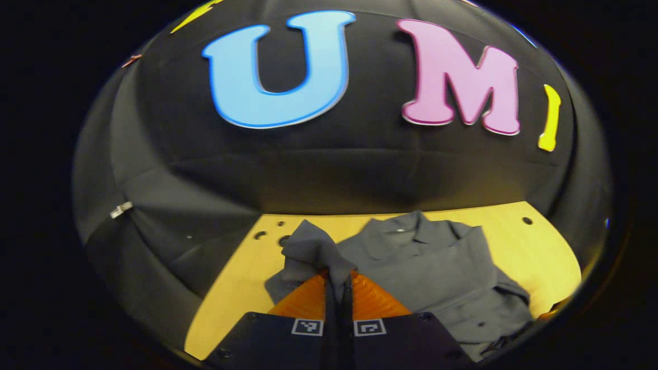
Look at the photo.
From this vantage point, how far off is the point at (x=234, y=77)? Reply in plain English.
Estimated at 27.6 centimetres.
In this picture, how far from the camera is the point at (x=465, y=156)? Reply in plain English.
It's roughly 34.4 centimetres from the lens.
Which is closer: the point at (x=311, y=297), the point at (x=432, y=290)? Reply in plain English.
Pretty sure it's the point at (x=311, y=297).
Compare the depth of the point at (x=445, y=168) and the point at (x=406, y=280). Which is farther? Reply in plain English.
The point at (x=445, y=168), it's more distant.
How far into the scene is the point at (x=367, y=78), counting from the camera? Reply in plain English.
That's 27.5 centimetres.
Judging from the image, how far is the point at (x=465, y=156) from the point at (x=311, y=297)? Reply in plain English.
Straight line: 45.4 centimetres.
